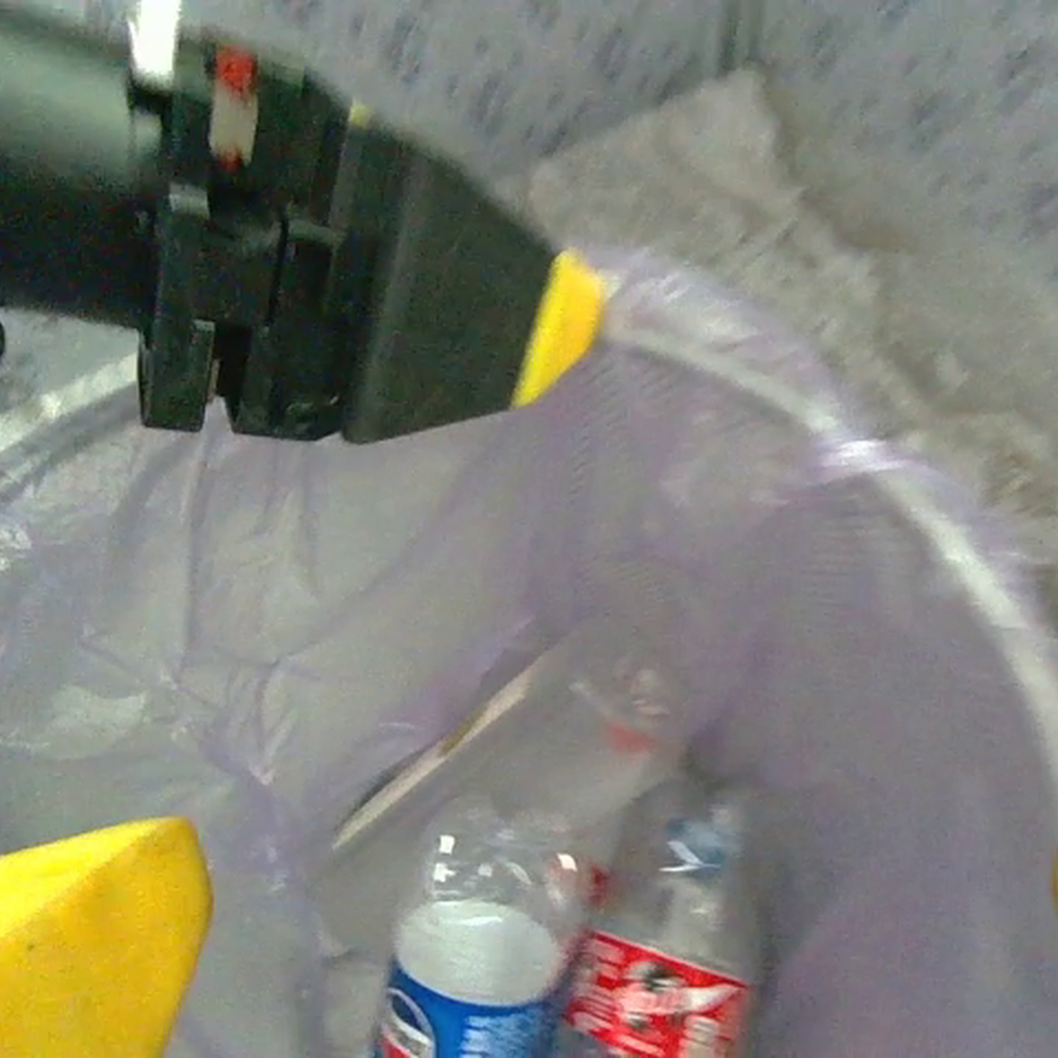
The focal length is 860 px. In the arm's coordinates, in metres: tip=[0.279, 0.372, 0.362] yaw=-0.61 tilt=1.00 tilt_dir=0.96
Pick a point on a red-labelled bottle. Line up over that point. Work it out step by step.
Red-labelled bottle: pixel (666, 992)
Spot straight below the gripper: (638, 994)
Gap right in the picture ≈ 0.009 m
Gap up in the picture ≈ 0.000 m
Picture right, in the arm's axes = (cos(yaw), sin(yaw)) = (cos(-0.61), sin(-0.61)) = (0.820, -0.573)
Picture up, in the arm's axes = (-sin(yaw), cos(yaw)) = (0.573, 0.820)
Move = gap right × picture right + gap up × picture up = 0.009 × (0.820, -0.573) + 0.000 × (0.573, 0.820) = (0.007, -0.005) m
Goal = tip + move = (0.279, 0.372) + (0.007, -0.005) = (0.286, 0.367) m
Distance to move = √(0.007² + (-0.005)²) = 0.009 m
Lined up before moving (within 0.02 m)? 0.009 < 0.02, so yes
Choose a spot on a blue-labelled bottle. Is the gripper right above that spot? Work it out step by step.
Blue-labelled bottle: pixel (468, 981)
Spot straight below the gripper: (638, 994)
Gap right in the picture ≈ -0.053 m
Gap up in the picture ≈ 0.002 m
Picture right, in the arm's axes = (cos(yaw), sin(yaw)) = (cos(-0.61), sin(-0.61)) = (0.820, -0.573)
Picture up, in the arm's axes = (-sin(yaw), cos(yaw)) = (0.573, 0.820)
Move = gap right × picture right + gap up × picture up = -0.053 × (0.820, -0.573) + 0.002 × (0.573, 0.820) = (-0.042, 0.032) m
Goal = tip + move = (0.279, 0.372) + (-0.042, 0.032) = (0.237, 0.404) m
Distance to move = √((-0.042)² + 0.032²) = 0.053 m
Lined up (within 0.02 m)? 0.053 ≥ 0.02, so no
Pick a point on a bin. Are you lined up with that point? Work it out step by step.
Bin: pixel (953, 552)
Spot straight below the gripper: (638, 994)
Gap right in the picture ≈ 0.069 m
Gap up in the picture ≈ 0.073 m
Picture right, in the arm's axes = (cos(yaw), sin(yaw)) = (cos(-0.61), sin(-0.61)) = (0.820, -0.573)
Picture up, in the arm's axes = (-sin(yaw), cos(yaw)) = (0.573, 0.820)
Move = gap right × picture right + gap up × picture up = 0.069 × (0.820, -0.573) + 0.073 × (0.573, 0.820) = (0.098, 0.020) m
Goal = tip + move = (0.279, 0.372) + (0.098, 0.020) = (0.377, 0.392) m
Distance to move = √(0.098² + 0.020²) = 0.100 m
Lined up (within 0.02 m)? 0.100 ≥ 0.02, so no
